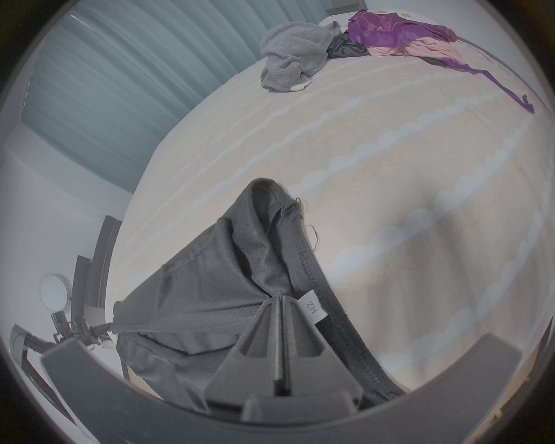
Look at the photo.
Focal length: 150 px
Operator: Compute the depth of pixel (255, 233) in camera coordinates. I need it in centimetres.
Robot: 11.4 centimetres
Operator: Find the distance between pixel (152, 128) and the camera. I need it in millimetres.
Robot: 1111 millimetres
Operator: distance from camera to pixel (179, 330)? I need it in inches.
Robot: 5.5 inches
